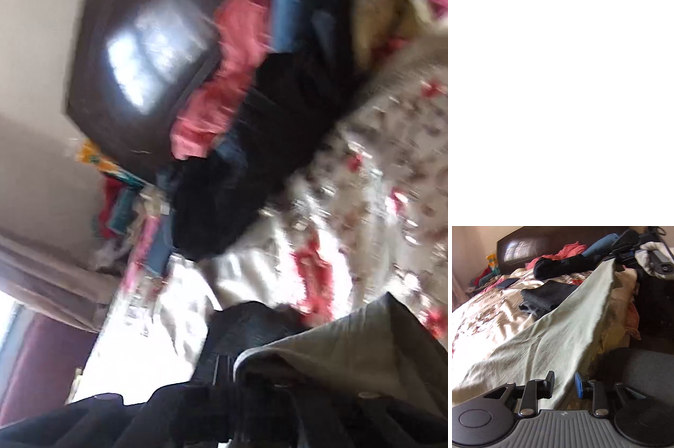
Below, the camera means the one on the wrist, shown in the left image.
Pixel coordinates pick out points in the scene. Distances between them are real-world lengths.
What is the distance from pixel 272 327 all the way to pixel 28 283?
213.9 centimetres

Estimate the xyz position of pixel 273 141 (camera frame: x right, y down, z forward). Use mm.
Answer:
(60, -103, 481)

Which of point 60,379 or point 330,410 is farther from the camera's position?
point 60,379

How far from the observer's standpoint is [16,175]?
2.217m

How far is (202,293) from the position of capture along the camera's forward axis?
1.944 ft

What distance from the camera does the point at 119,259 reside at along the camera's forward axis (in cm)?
207.4

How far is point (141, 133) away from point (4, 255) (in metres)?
1.324

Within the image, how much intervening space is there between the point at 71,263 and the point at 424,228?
2.252 meters

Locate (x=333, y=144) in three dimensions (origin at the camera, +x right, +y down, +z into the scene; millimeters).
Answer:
(125, -95, 443)

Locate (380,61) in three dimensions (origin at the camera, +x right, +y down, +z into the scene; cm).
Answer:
(18.2, -19.7, 41.7)

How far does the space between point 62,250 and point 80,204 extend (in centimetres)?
30.3

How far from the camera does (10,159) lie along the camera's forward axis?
221.7 cm

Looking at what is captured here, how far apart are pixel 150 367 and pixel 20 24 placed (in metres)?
1.382

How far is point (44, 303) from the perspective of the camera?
210.8 centimetres

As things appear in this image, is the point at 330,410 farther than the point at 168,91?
No

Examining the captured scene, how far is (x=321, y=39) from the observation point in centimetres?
45.5

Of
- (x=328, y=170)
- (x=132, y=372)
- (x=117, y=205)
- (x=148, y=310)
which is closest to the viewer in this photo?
(x=328, y=170)

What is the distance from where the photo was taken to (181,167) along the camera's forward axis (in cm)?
60.5

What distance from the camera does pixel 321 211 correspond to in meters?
0.394

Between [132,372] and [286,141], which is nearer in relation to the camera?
[286,141]

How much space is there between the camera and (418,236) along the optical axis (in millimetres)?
253

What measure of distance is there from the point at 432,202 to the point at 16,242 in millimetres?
2348

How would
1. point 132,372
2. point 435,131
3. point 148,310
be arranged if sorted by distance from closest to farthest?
point 435,131 → point 132,372 → point 148,310
